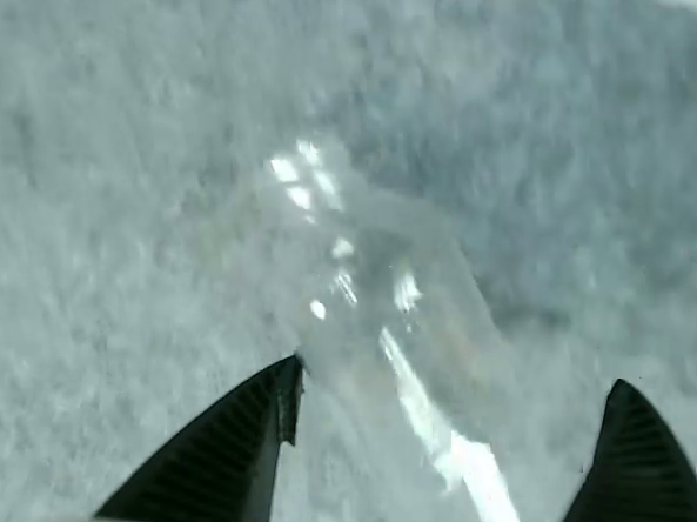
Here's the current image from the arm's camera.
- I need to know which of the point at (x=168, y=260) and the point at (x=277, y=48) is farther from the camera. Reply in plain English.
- In this photo, of the point at (x=168, y=260) and the point at (x=277, y=48), the more distant one is the point at (x=168, y=260).
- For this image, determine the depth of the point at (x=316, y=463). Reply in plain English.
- The camera is separated from the point at (x=316, y=463) by 168 millimetres.
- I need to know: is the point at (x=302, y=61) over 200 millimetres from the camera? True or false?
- false
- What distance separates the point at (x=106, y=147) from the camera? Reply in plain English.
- The z-distance from the camera to the point at (x=106, y=147) is 129 millimetres.
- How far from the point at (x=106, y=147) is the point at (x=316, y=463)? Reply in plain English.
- In the real scene, the point at (x=316, y=463) and the point at (x=106, y=147) are separated by 111 millimetres, point to point.
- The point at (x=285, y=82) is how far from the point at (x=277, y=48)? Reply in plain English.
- Between the point at (x=277, y=48) and the point at (x=285, y=82), the distance is 7 millimetres.
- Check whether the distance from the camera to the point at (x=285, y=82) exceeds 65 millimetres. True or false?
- true
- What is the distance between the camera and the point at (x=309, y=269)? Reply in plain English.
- From where the picture was taken, the point at (x=309, y=269) is about 141 millimetres away.
